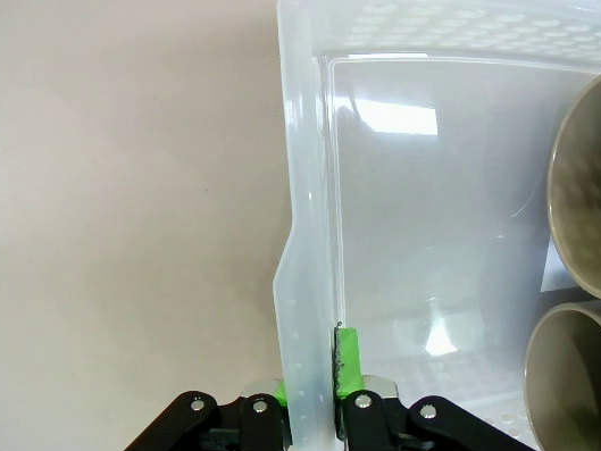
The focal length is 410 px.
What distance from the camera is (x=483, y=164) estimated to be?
0.604 feet

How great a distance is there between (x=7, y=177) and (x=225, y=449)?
0.221 meters

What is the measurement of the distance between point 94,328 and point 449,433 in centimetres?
23.1

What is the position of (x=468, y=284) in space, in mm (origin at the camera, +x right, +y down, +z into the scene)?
(89, 31, 203)

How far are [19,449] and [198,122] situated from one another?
0.395 m

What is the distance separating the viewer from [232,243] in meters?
0.211

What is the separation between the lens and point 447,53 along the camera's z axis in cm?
16.4

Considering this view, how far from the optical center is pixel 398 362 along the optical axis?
0.726 feet

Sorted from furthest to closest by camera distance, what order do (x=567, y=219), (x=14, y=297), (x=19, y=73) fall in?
(x=14, y=297) > (x=19, y=73) > (x=567, y=219)

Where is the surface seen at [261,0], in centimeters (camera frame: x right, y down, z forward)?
(-1.9, -10.4, 17.1)

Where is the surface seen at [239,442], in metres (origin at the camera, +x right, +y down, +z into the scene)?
(-0.015, 0.053, 0.091)

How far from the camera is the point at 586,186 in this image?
0.159m

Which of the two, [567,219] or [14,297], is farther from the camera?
[14,297]

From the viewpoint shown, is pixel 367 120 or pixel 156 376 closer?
pixel 367 120

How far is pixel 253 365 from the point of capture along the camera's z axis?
0.235 m

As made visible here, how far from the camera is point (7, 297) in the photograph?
0.801ft

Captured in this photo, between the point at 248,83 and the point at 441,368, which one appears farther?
the point at 441,368

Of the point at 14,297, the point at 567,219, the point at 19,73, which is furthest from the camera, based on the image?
the point at 14,297

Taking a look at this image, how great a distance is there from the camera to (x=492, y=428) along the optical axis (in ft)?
0.286

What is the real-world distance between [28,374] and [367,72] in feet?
1.073

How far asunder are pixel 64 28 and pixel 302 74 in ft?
0.558

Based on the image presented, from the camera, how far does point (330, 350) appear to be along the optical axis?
12.7cm
